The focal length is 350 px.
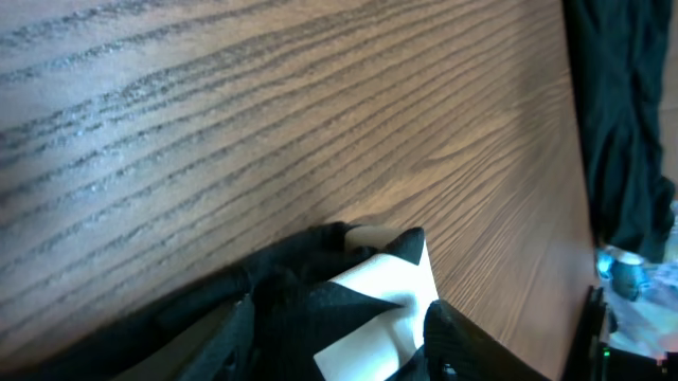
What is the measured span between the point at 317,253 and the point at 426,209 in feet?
0.264

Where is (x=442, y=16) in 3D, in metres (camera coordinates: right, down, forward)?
(0.056, -0.095, 0.186)

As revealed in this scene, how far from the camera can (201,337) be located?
68 millimetres

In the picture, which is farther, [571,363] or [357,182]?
[571,363]

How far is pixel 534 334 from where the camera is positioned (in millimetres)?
321

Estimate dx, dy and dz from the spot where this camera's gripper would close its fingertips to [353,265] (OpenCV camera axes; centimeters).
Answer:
(0.5, -1.2, 0.7)

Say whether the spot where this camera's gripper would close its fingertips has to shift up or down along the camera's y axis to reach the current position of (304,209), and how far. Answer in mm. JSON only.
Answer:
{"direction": "up", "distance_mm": 28}

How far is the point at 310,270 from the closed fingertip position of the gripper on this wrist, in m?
0.018

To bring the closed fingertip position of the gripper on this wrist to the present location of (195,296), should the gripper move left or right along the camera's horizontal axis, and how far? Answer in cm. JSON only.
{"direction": "left", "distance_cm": 3.8}

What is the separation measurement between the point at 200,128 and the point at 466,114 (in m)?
0.166

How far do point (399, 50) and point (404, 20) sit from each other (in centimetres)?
1.5

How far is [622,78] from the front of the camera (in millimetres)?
465

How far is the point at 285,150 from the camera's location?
0.115 m

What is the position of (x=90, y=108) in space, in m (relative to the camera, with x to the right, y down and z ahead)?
(-0.056, -0.019, 0.076)

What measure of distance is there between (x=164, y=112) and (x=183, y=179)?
18mm

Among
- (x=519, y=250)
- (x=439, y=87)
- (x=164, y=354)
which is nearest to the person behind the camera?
(x=164, y=354)

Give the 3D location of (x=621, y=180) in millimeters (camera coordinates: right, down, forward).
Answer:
(426, -17, 515)

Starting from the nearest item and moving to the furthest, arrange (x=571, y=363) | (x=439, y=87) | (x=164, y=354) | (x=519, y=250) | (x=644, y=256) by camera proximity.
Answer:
(x=164, y=354) → (x=439, y=87) → (x=519, y=250) → (x=571, y=363) → (x=644, y=256)

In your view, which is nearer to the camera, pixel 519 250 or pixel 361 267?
pixel 361 267

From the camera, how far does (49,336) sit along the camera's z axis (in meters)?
0.072

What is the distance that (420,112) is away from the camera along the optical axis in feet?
0.566

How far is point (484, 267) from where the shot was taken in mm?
234

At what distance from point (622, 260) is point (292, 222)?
679 mm

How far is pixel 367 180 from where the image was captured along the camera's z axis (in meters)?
0.144

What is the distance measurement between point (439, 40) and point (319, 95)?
96 millimetres

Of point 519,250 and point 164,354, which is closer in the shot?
point 164,354

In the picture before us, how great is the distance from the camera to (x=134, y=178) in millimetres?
83
